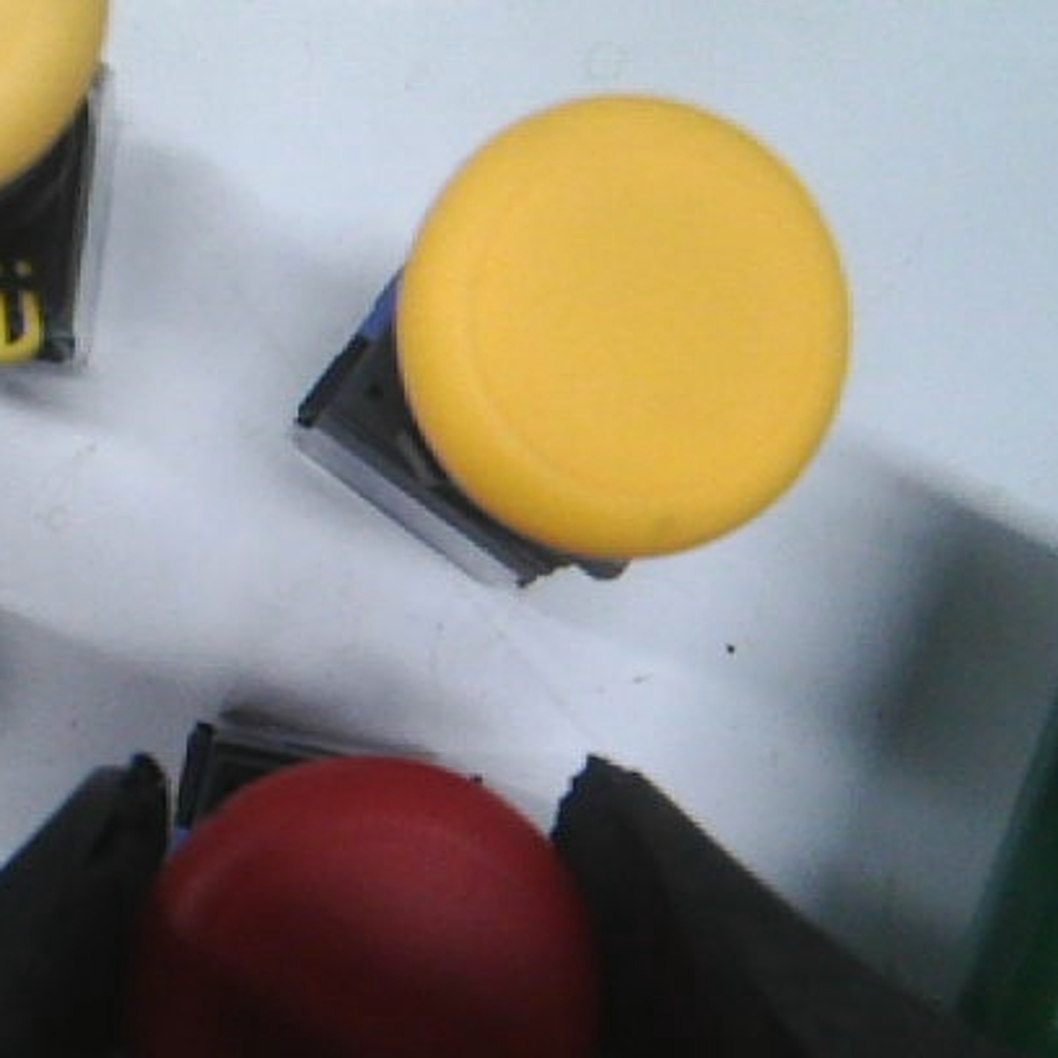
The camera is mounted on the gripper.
Spin the picture a full turn in its own plane. Which side of the yellow button at pixel (626,296) is the red button at pixel (366,997) on then, left or right? Answer: Left
Which side edge of the image is the yellow button at pixel (626,296) not nearer to than the red button at pixel (366,997), right or left? Answer: Left
Turn the image a quarter turn counterclockwise. Which of the red button at pixel (366,997) or the yellow button at pixel (626,296) would then be further left? Answer: The yellow button
